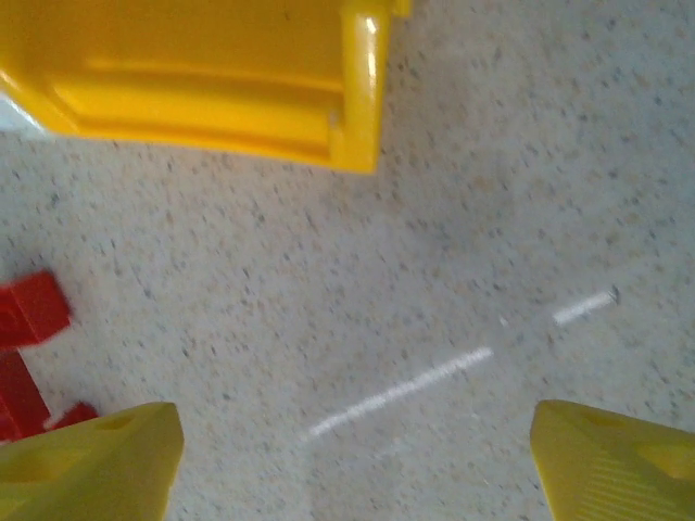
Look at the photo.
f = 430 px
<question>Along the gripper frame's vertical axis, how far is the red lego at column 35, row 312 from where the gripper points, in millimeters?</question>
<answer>down: 37</answer>
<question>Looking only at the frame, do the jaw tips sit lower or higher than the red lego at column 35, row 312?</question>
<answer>lower</answer>
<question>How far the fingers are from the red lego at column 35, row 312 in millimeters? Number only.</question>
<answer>187</answer>
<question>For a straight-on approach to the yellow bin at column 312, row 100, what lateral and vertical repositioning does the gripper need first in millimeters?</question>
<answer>left: 12, up: 61</answer>
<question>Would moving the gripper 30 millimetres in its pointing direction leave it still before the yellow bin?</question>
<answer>yes</answer>
